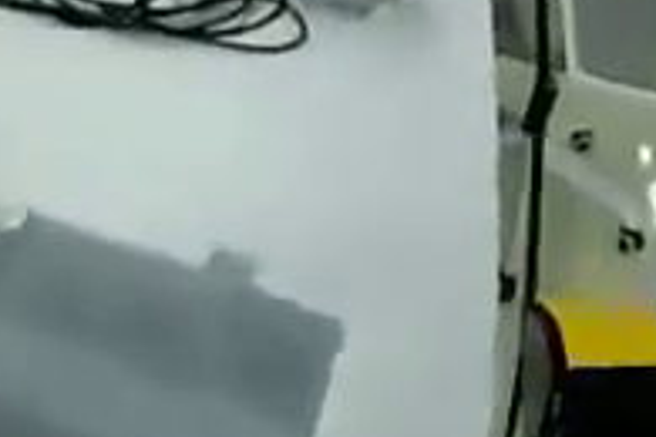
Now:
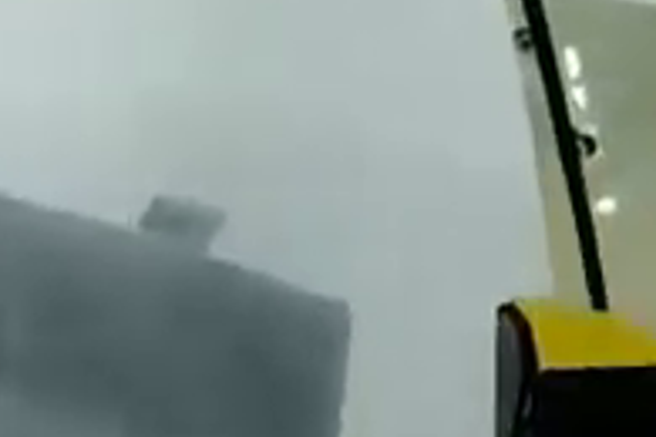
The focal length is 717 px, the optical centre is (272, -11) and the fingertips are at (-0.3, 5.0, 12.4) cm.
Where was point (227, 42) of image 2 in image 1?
[277, 142]
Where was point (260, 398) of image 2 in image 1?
[277, 378]
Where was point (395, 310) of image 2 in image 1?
[381, 326]
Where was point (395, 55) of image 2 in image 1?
[404, 153]
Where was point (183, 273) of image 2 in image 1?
[230, 299]
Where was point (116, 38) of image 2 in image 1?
[196, 138]
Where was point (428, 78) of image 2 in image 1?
[428, 170]
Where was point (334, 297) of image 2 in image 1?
[333, 316]
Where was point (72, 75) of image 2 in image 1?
[163, 163]
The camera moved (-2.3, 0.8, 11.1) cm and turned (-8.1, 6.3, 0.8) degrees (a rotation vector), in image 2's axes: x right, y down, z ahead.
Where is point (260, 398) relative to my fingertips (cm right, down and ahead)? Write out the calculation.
Match in image 1: (277, 378)
Lens distortion: significant, but it mostly cancels in the depth
Without the rotation = (277, 378) rotated by (8.1, -6.3, -0.8) degrees = (204, 257)
Shift in y = 257 - 398 = -141 px
Pixels from centre = 257 - (-11) = 268 px
Depth = (focal length × move down - pixels from centre × move ahead) / shift = (717 × 0.8 - 268 × 11.1) / (-141) = (573.6 - 2974.8) / (-141) = -2401.2 / (-141) = 17.0 cm
Right of the camera ≈ -0.3 cm
Down from the camera ≈ 11.0 cm
Offset = (right, down, depth) - fingertips = (-0.3, 11.0, 17.0) - (-0.3, 5.0, 12.4) = (0.0, 6.0, 4.6) cm
If I closed now, would that point be between the fingertips? no
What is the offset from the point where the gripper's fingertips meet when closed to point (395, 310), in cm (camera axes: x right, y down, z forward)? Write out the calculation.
Match in image 1: (381, 326)
Lens distortion: too large to triangulate
Depth ≈ 20.6 cm
Right of the camera ≈ 3.9 cm
Down from the camera ≈ 10.1 cm
Offset = (right, down, depth) - fingertips = (3.9, 10.1, 20.6) - (-0.3, 5.0, 12.4) = (4.2, 5.1, 8.2) cm
If I closed now, would that point be between the fingertips? no
